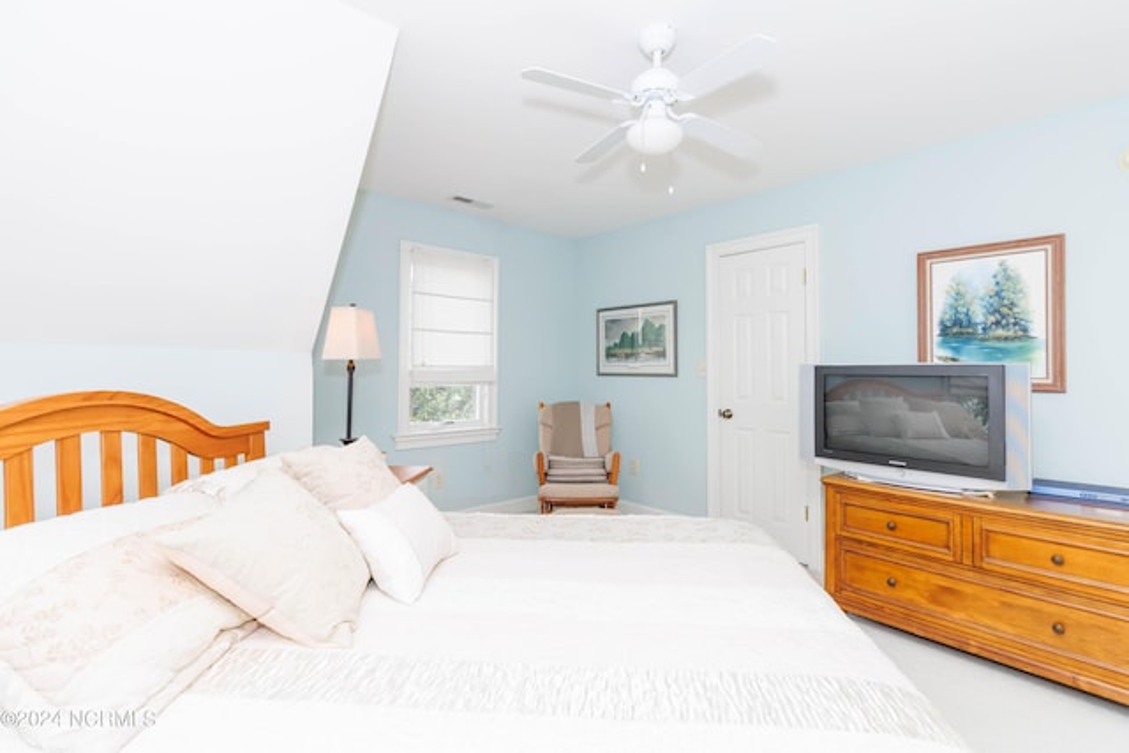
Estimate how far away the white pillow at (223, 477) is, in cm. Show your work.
Opposite edges: (162, 495), (280, 457)
True size: about 37.8 cm
Size in the image = sqrt((280 - 162)^2 + (495 - 457)^2) = 124 px
Focal length: about 540 px
Depth = focal length * true size / size in the image = 540 * 37.8 / 124 = 164.6 cm
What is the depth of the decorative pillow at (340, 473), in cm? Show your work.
Opposite edges: (288, 473), (383, 454)
True size: about 32.0 cm
Size in the image = sqrt((383 - 288)^2 + (473 - 454)^2) = 97 px
Depth = focal length * true size / size in the image = 540 * 32.0 / 97 = 178.1 cm
